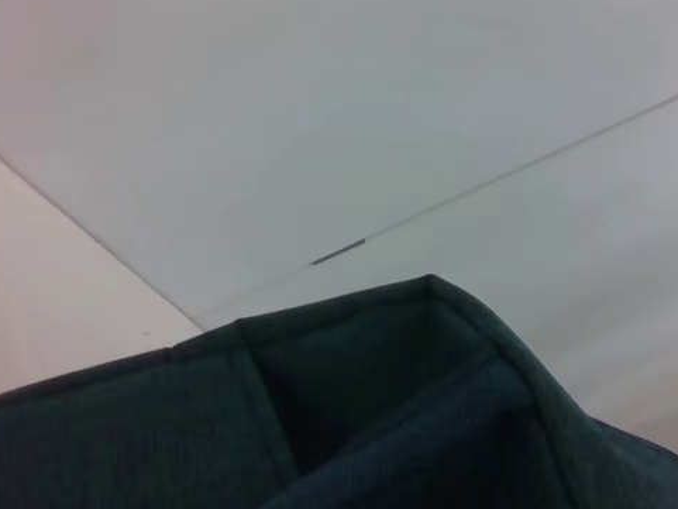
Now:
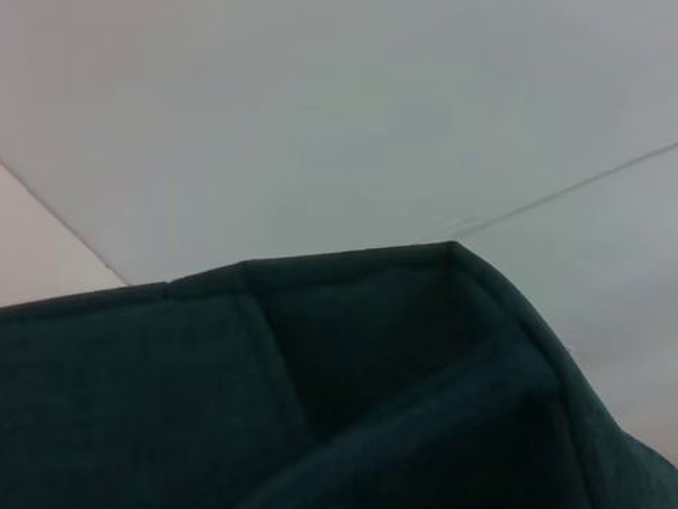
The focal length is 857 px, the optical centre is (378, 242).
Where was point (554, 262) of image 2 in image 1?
[558, 221]
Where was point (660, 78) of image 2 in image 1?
[664, 29]
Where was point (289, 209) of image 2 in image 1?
[282, 178]
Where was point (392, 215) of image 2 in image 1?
[389, 180]
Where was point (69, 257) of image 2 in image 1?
[55, 236]
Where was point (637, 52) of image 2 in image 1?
[640, 3]
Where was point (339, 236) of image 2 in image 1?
[334, 203]
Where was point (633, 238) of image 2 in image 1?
[639, 194]
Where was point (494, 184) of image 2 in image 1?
[493, 144]
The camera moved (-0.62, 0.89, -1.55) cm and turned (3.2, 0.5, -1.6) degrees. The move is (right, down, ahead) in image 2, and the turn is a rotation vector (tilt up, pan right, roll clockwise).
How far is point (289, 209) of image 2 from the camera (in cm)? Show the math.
In image 1: (282, 178)
Lens distortion: small
Without the rotation = (282, 178) rotated by (-3.2, -0.5, 1.6) degrees = (276, 223)
Shift in y = 223 − 209 = 14 px
Pixels from centre = 223 − 242 = -19 px
Depth = (focal length × move down − pixels from centre × move ahead) ÷ shift = (857 × 0.89 − (-19) × (-1.55)) ÷ 14 = (762.73 − 29.45) ÷ 14 = 733.28 ÷ 14 = 52.4 cm
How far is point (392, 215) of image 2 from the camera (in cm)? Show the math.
In image 1: (389, 180)
Lens distortion: small
Without the rotation = (389, 180) rotated by (-3.2, -0.5, 1.6) degrees = (383, 228)
Shift in y = 228 − 215 = 13 px
Pixels from centre = 228 − 242 = -14 px
Depth = (focal length × move down − pixels from centre × move ahead) ÷ shift = (857 × 0.89 − (-14) × (-1.55)) ÷ 13 = (762.73 − 21.7) ÷ 13 = 741.03 ÷ 13 = 57.0 cm
